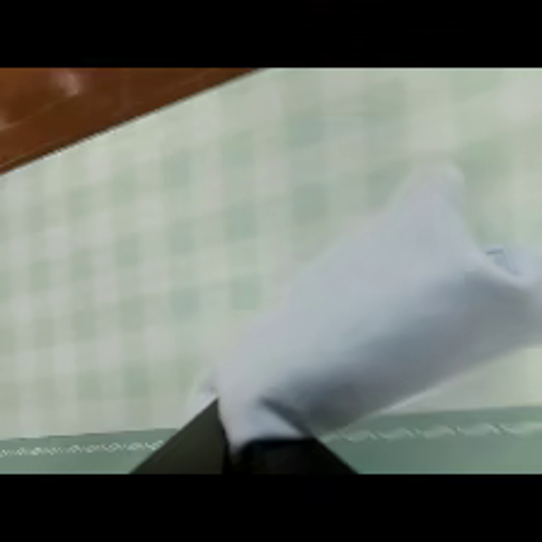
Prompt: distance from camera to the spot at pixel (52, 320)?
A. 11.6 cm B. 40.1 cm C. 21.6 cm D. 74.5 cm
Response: D

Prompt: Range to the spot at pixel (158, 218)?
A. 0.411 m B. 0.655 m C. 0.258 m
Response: B

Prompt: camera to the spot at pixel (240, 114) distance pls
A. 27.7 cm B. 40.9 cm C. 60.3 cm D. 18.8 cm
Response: C

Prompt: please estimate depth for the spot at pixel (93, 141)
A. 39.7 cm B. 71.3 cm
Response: B

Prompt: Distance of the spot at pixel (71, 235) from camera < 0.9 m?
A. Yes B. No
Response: A

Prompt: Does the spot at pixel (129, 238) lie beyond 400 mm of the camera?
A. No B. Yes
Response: B

